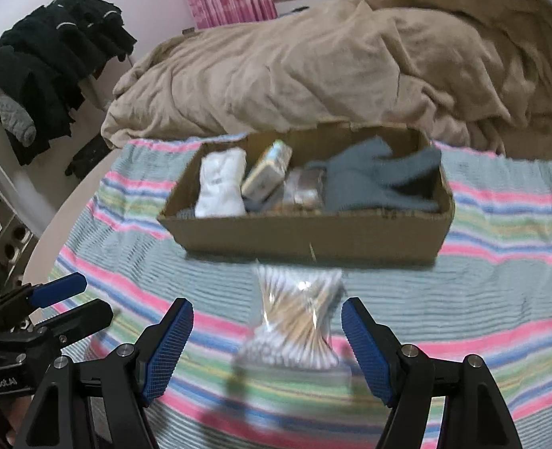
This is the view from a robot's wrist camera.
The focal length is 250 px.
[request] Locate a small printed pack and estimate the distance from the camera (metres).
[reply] <269, 171>, 0.220m
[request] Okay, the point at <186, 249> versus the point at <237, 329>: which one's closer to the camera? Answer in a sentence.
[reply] The point at <237, 329> is nearer the lens.
